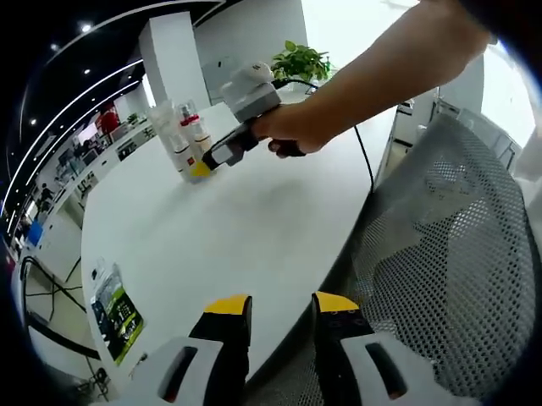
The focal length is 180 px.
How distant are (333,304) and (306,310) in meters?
0.081

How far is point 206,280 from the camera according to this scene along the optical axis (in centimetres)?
18.9

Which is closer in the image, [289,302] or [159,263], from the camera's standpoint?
[289,302]

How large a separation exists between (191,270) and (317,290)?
0.153 m

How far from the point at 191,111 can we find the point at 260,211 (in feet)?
0.822

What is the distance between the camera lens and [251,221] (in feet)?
0.801

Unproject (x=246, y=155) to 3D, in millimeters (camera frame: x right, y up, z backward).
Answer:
(-74, 131, -382)

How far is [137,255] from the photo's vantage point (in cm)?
22.2

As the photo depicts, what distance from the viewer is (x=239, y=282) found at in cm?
18.4

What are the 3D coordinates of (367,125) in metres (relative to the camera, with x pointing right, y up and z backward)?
(0.267, 0.265, -0.443)

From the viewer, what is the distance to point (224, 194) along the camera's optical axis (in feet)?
0.963

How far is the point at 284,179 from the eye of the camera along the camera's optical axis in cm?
29.8

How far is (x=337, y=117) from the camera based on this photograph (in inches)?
7.07

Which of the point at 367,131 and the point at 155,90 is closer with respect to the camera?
the point at 367,131

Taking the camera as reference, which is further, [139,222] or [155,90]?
[155,90]

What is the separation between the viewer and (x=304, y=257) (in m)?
0.197

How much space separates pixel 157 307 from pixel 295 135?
0.280 m
